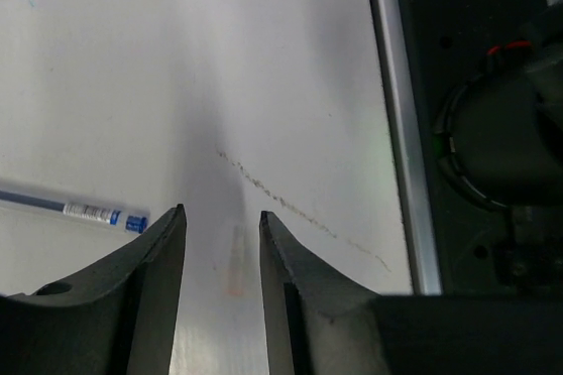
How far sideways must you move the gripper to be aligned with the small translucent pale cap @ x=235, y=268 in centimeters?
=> 0.4 centimetres to the right
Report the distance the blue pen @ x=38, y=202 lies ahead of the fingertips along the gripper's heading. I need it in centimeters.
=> 2.3 centimetres
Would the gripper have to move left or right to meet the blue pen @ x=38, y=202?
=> left
